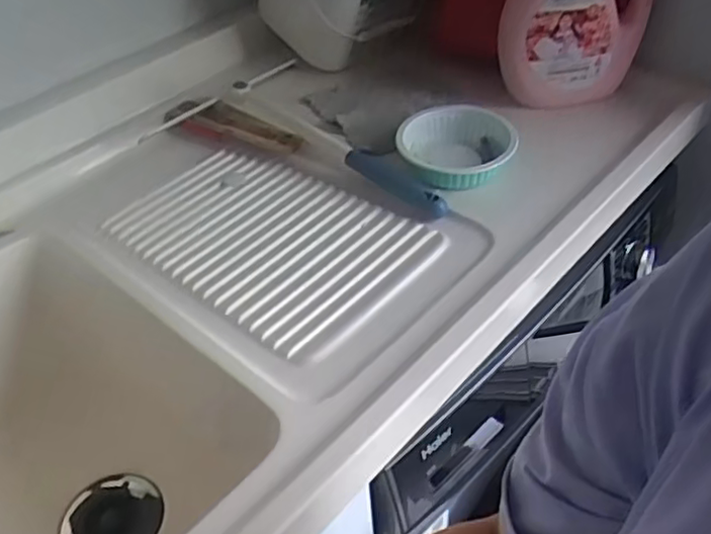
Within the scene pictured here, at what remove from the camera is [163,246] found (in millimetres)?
756

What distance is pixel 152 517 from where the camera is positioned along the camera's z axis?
741mm

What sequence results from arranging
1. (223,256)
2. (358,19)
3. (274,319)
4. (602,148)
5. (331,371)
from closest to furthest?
1. (331,371)
2. (274,319)
3. (223,256)
4. (602,148)
5. (358,19)

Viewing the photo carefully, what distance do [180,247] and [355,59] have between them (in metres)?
0.441

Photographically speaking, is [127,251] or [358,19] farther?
[358,19]

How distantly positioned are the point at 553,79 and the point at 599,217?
24.0 centimetres

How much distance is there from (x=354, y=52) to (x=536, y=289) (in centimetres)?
52.0

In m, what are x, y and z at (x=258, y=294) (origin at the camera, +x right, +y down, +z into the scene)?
(-0.098, 0.028, 0.675)

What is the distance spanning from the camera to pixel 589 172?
2.697ft

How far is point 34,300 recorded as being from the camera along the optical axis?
2.443 ft

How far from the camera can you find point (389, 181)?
754 millimetres

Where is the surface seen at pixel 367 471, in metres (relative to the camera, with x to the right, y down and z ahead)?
(0.010, 0.163, 0.532)

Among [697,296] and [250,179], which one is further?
[250,179]

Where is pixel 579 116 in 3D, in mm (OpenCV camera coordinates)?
(285, -192, 853)

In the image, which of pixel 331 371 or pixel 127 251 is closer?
pixel 331 371

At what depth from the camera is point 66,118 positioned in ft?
3.189

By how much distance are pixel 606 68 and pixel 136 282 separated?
64.1 cm

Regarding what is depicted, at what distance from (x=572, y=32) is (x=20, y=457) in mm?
823

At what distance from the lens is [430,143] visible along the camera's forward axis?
83.0 centimetres

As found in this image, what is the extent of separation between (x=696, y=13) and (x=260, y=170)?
0.576 metres

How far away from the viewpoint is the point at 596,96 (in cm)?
88.7

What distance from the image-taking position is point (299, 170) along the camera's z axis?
83.5 cm

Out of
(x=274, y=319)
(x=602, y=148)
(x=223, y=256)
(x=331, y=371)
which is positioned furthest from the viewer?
(x=602, y=148)
